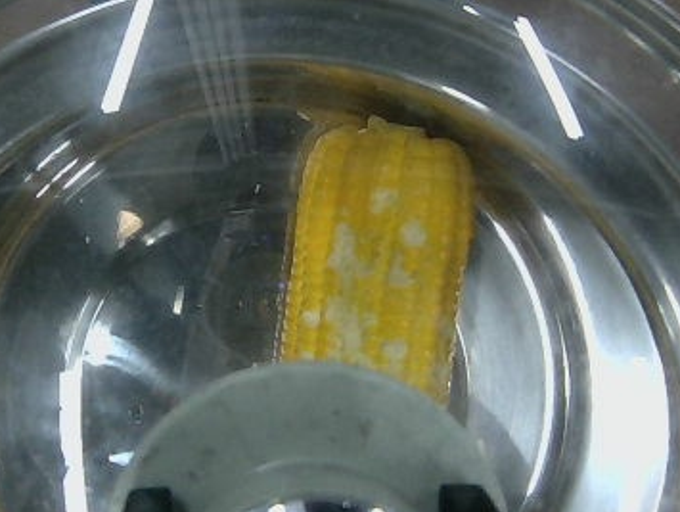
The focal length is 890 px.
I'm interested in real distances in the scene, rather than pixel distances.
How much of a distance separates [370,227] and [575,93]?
6.7 centimetres

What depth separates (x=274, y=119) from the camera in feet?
0.778

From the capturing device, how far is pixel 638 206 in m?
0.210

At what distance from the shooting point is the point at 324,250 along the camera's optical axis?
9.77 inches

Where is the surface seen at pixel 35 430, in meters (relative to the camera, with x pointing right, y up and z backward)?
(-0.086, -0.050, -0.247)

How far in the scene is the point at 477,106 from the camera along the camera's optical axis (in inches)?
8.23

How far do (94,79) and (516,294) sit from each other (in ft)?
0.461

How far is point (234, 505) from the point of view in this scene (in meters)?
0.134

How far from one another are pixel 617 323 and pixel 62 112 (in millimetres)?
151

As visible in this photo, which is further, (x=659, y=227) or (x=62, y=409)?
(x=62, y=409)

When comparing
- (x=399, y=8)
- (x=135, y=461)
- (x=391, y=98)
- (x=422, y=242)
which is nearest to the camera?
(x=135, y=461)

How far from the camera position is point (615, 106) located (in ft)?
0.646

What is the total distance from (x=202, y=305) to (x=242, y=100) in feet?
0.257

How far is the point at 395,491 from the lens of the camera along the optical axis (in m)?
0.141

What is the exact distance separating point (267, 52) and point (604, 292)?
109mm

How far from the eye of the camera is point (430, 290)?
24.6 centimetres

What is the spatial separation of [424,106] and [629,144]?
0.157ft

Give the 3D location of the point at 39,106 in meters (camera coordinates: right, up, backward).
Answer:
(-0.067, 0.034, -0.192)

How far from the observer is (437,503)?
14.8cm

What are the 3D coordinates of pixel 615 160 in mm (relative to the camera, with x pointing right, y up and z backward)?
(62, 22, -206)

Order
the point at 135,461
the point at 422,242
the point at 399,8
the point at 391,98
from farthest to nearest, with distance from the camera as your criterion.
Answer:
the point at 422,242, the point at 391,98, the point at 399,8, the point at 135,461

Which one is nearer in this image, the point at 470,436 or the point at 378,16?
the point at 470,436

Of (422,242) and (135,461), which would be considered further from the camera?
(422,242)
